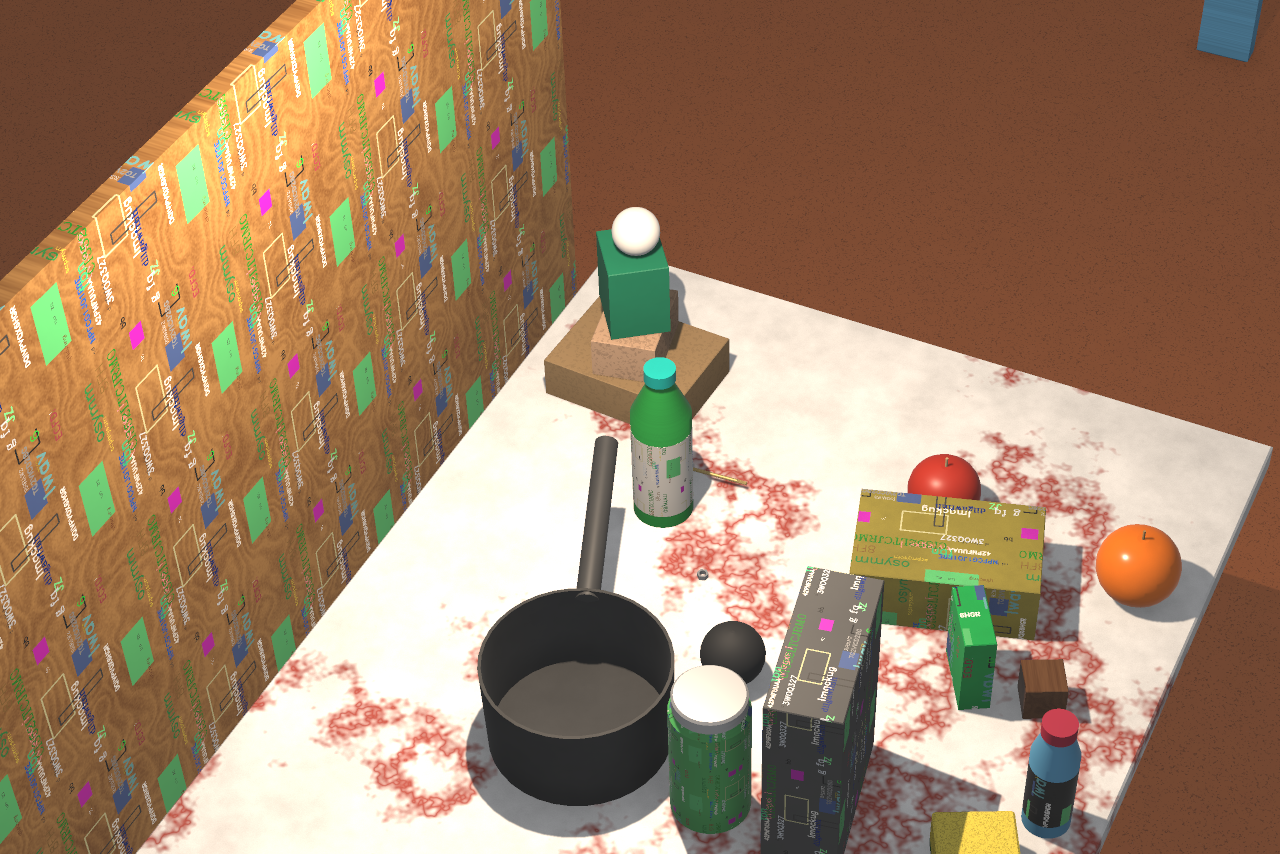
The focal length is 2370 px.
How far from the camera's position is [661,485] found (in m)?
2.239

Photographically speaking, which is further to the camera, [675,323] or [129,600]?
[675,323]

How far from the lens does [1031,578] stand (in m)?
2.132

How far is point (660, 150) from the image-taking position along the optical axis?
13.236ft

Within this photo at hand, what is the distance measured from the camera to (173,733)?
2.128m

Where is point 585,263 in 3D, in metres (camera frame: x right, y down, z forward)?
(-0.088, -0.264, 3.823)

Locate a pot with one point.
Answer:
(579, 678)

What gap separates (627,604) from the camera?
6.850 feet

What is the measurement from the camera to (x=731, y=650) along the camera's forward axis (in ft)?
6.871

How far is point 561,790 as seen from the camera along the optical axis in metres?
2.028

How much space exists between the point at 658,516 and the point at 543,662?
0.675 feet

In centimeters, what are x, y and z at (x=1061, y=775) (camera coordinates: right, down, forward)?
(34.6, 28.6, 194.5)

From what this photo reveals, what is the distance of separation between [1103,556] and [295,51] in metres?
0.853

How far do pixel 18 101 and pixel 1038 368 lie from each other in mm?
1864

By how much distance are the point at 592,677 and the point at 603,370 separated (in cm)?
35.9

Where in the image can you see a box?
(971, 647)

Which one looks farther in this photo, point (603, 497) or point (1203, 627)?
point (1203, 627)

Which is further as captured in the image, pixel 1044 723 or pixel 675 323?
pixel 675 323

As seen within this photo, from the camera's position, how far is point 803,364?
8.013ft
